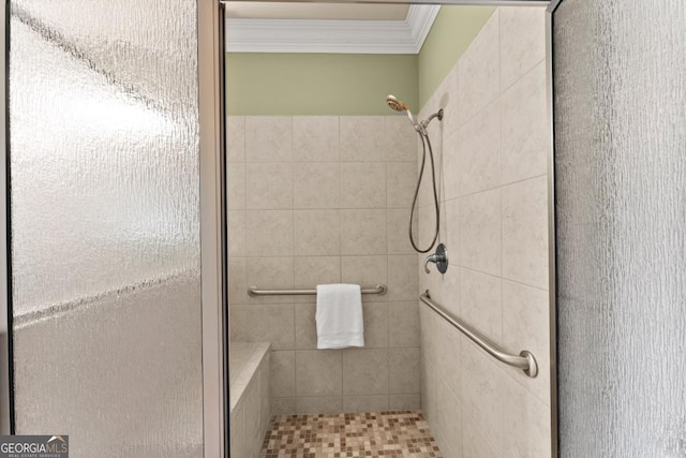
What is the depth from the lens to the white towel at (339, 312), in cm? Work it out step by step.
Opposite edges: (340, 283), (340, 348)
Physical size parallel to the image plane ≈ 35.1 cm
Apparent size = 348 - 283 = 65 px
Focal length ≈ 410 px
Depth = focal length * physical size / apparent size = 410 * 35.1 / 65 = 221.4 cm
